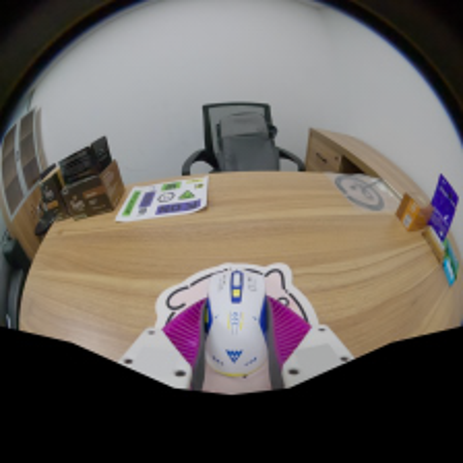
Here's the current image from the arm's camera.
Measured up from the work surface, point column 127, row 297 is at 0.000 m.
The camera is 0.203 m above the work surface.
